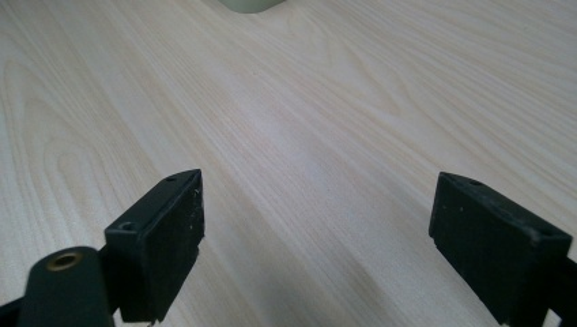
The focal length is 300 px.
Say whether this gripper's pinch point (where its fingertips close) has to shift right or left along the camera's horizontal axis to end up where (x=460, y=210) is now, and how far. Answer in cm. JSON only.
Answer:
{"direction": "right", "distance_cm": 4.0}

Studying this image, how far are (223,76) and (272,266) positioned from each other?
0.12 metres

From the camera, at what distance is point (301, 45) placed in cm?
20.6

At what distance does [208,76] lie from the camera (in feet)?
0.61

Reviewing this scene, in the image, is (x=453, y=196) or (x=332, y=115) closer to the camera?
(x=453, y=196)

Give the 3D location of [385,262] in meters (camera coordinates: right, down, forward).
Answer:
(0.044, 0.044, 0.132)

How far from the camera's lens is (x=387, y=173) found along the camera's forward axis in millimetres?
155

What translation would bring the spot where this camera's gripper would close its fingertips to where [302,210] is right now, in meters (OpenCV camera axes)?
(-0.002, 0.016, 0.031)

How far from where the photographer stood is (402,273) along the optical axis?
0.426ft

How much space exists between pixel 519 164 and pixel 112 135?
224mm

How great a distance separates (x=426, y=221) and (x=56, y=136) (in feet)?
0.65

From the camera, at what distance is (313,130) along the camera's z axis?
0.553ft

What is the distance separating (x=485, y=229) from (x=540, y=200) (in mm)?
109

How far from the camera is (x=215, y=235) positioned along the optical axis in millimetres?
136

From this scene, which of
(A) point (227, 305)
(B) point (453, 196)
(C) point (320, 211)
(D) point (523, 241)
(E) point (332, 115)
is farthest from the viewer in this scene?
(E) point (332, 115)

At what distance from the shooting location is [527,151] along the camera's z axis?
16.5 centimetres

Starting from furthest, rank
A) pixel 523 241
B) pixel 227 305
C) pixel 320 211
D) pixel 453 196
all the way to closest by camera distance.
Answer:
1. pixel 320 211
2. pixel 227 305
3. pixel 453 196
4. pixel 523 241

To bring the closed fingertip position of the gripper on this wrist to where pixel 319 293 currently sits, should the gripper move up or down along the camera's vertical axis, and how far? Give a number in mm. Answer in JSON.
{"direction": "down", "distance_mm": 48}

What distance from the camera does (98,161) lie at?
6.04 inches

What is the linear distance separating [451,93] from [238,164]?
14.1 centimetres

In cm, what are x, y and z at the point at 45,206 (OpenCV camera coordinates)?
(-11.5, 2.1, 14.0)

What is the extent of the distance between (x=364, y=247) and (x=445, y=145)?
7.9cm

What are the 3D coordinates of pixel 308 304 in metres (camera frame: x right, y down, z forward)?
(0.008, 0.059, 0.122)

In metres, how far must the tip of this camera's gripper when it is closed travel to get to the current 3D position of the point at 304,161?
0.05

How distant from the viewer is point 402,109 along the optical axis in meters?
0.18

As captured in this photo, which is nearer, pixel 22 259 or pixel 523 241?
pixel 523 241

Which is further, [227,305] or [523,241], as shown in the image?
[227,305]
